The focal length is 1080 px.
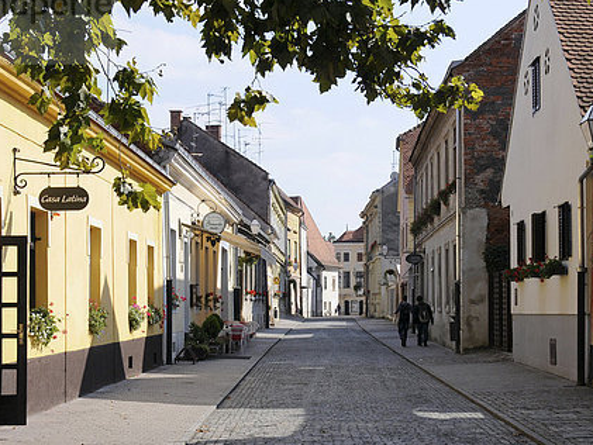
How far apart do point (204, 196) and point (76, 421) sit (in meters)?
17.7

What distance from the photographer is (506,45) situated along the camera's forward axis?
28.9 meters

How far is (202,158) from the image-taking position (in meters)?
59.2

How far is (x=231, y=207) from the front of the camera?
3646 centimetres

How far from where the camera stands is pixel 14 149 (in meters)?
12.9

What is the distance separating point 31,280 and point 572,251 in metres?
10.1

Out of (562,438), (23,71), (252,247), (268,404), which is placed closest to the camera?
(23,71)

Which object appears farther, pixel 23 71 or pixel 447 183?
pixel 447 183

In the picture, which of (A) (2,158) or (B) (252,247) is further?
(B) (252,247)

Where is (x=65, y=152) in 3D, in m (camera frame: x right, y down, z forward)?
(-1.73, -0.52, 8.15)

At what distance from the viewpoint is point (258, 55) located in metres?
7.70

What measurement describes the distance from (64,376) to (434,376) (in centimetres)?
796

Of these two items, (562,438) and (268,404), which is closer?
(562,438)

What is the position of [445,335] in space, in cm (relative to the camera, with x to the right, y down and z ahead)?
(450, 342, 3233)

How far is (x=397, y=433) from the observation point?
11849mm

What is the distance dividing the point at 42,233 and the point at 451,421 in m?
5.88

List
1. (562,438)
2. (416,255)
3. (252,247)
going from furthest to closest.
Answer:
1. (416,255)
2. (252,247)
3. (562,438)

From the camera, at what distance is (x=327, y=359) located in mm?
26389

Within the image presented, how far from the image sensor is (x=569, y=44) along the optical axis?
18663mm

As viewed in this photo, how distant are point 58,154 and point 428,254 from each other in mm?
31073

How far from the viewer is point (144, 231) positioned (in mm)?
21923

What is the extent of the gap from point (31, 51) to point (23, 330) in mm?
4849

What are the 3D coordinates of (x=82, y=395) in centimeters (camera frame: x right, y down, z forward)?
(-319, 257, 1609)
